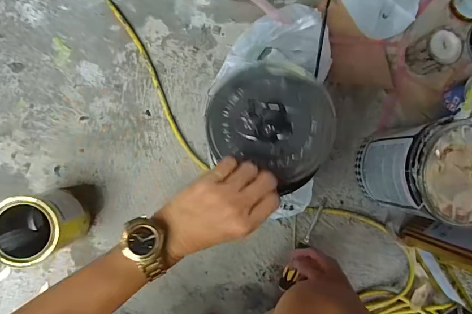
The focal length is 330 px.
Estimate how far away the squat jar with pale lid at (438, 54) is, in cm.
64.8
